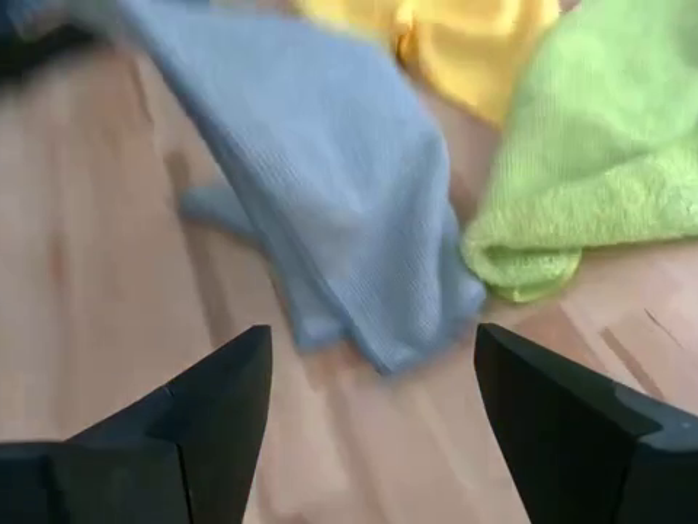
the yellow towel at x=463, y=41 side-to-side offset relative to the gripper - Right: 74 mm
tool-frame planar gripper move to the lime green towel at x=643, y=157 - Right: 139 mm; up: 24 mm
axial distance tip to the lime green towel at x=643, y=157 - 137 mm
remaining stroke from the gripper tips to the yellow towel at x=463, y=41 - 254 mm
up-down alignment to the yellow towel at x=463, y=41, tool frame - Up: 85 mm
